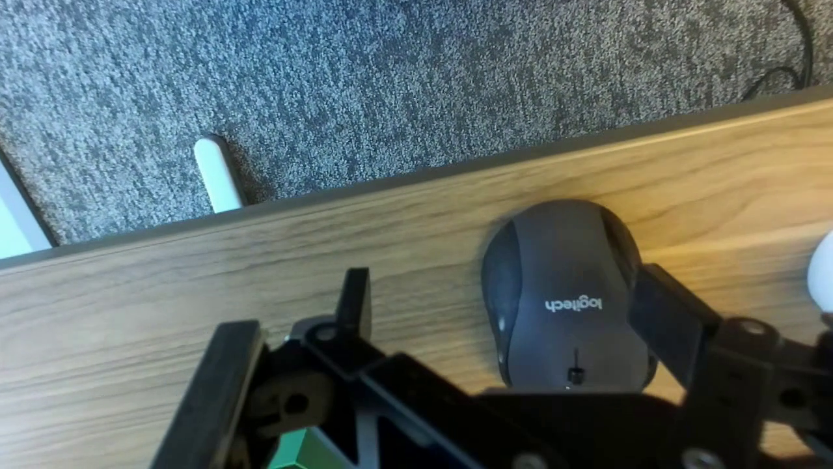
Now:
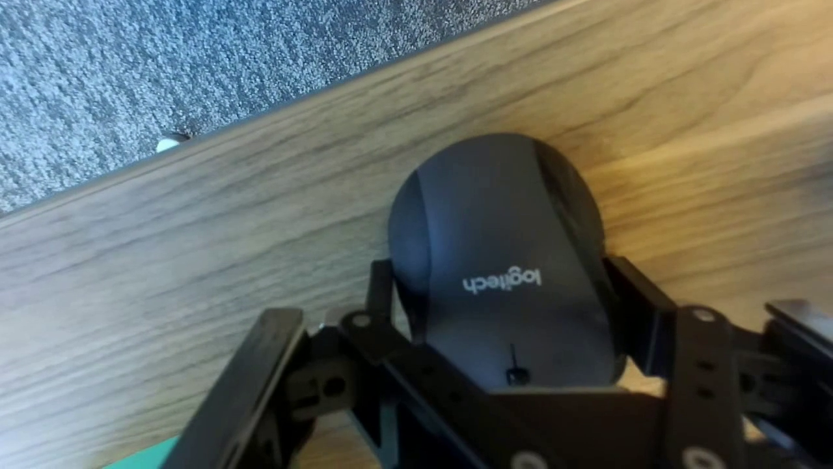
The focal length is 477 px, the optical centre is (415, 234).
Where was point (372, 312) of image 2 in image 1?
on the gripper
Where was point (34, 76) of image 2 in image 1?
[89, 65]
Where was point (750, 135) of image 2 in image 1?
[740, 246]
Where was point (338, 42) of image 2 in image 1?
[379, 71]
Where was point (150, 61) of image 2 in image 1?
[200, 66]
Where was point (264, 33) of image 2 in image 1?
[311, 55]
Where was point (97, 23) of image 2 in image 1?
[158, 25]
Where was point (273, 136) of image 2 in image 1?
[403, 201]
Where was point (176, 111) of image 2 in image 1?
[217, 113]
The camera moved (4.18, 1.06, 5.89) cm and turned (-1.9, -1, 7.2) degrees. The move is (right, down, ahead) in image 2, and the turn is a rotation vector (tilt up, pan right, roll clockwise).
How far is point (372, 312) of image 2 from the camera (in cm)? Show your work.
Match in image 1: it moves with the camera, so can't triangulate
Estimated depth ≈ 12.2 cm
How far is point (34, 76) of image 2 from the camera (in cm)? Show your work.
Match in image 1: (89, 65)
Lens distortion: small
Corrected for the turn = (89, 65) rotated by (1.9, 1, -7.2) degrees = (78, 91)
Disparity in x = 78 − 34 = 44 px
Pixels from centre = 78 − 415 = -337 px
Depth = (focal length × move right − pixels from centre × move ahead) ÷ disparity = (477 × 4.18 − (-337) × 5.89) ÷ 44 = (1993.86 − (-1984.93)) ÷ 44 = 3978.79 ÷ 44 = 90.4 cm
